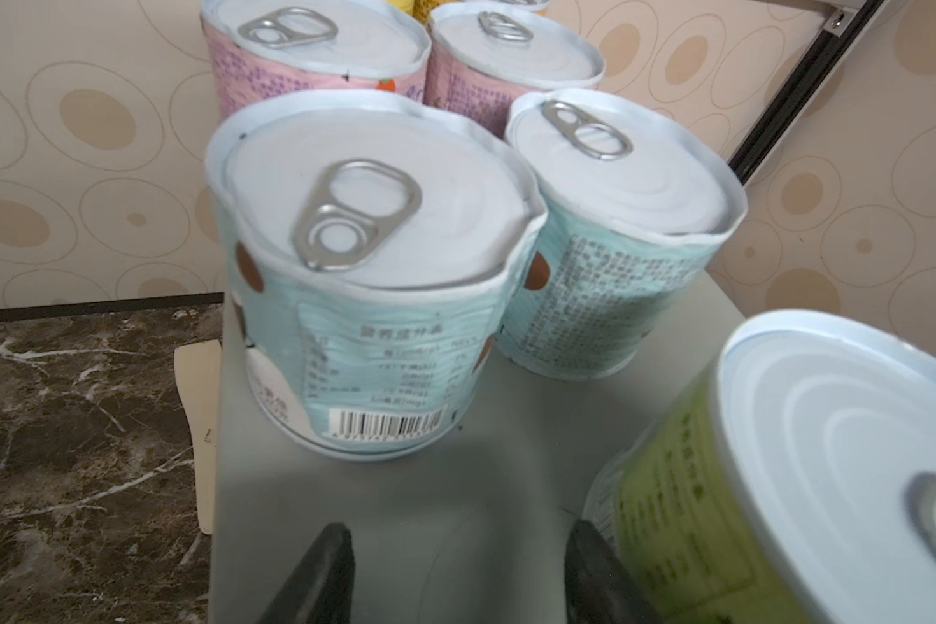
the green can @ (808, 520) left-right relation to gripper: right
